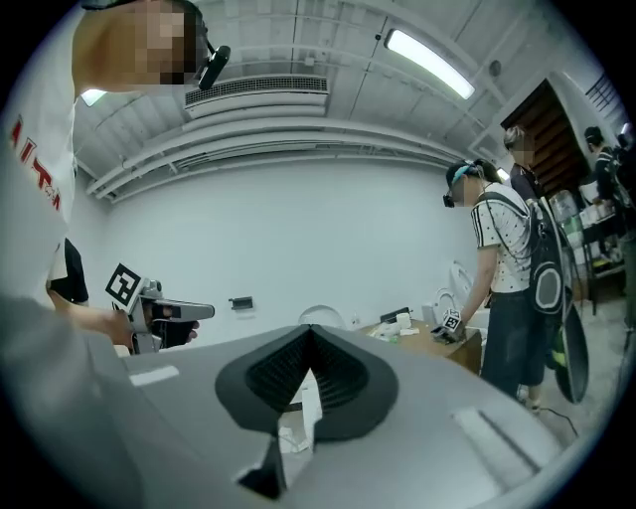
> If I'm looking through this camera, how far away is pixel (242, 150)?
1) 1.3 m
2) 2.1 m
3) 5.3 m
4) 3.3 m
1)
> Depth estimate for pixel (318, 128), please.
1) 0.9 m
2) 1.3 m
2)
> Length of the straight line joining pixel (318, 128) and pixel (242, 150)?
1) 1.3 m
2) 0.3 m
3) 0.8 m
4) 0.5 m
3)
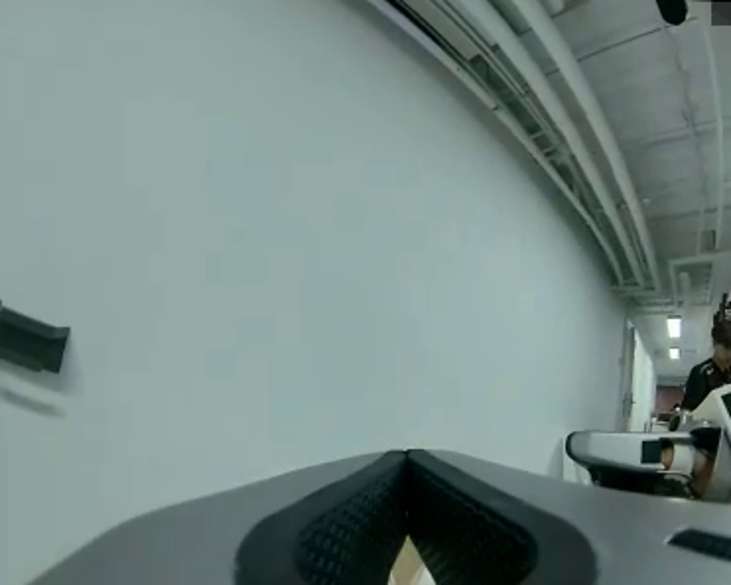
> If I'm looking through this camera, how far away is pixel (345, 77)?
1) 2.8 m
2) 0.9 m
3) 0.5 m
4) 1.6 m
2)
> Depth estimate for pixel (661, 402), please.
1) 2.7 m
2) 1.7 m
1)
> Length of the straight line joining pixel (501, 213) and pixel (345, 77)?
1) 0.9 m
2) 1.5 m
1)
